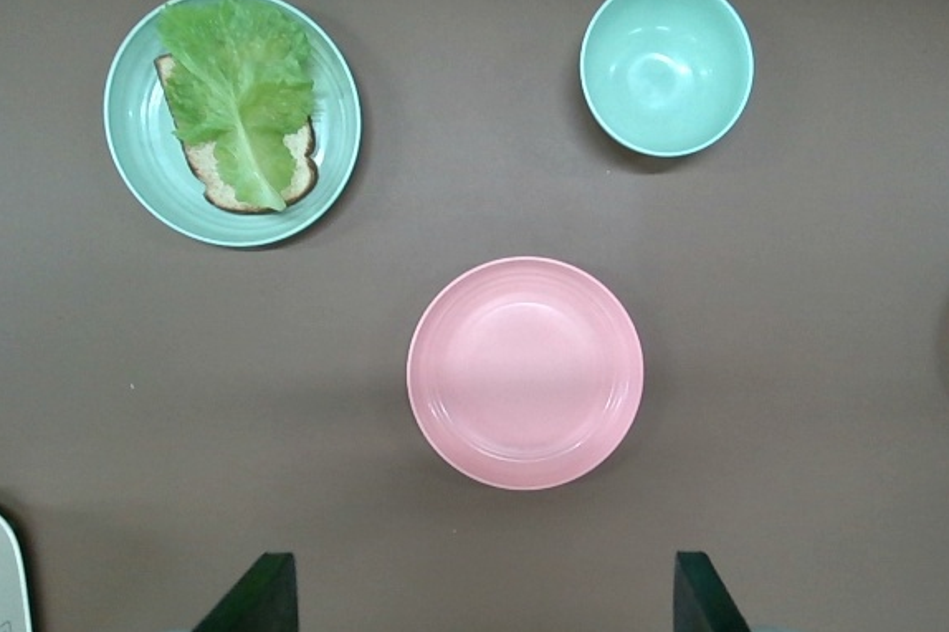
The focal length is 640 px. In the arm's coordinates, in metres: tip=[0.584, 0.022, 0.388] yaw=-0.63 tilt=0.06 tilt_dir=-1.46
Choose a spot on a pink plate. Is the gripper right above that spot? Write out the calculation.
Pink plate: at (524, 354)
Where the gripper would land: (498, 337)
Gap right in the picture ≈ 0.023 m
Gap up in the picture ≈ -0.015 m
Picture right, in the arm's axes = (cos(yaw), sin(yaw)) = (cos(-0.63), sin(-0.63)) = (0.808, -0.589)
Picture up, in the arm's axes = (-sin(yaw), cos(yaw)) = (0.589, 0.808)
Move = gap right · picture right + gap up · picture up = 0.023 · (0.808, -0.589) + (-0.015) · (0.589, 0.808) = (0.010, -0.026) m
New position = tip + move = (0.584, 0.022) + (0.010, -0.026) = (0.594, -0.004) m
Distance to move = √(0.010² + (-0.026)²) = 0.028 m
Lined up (within 0.02 m)? 0.028 ≥ 0.02, so no
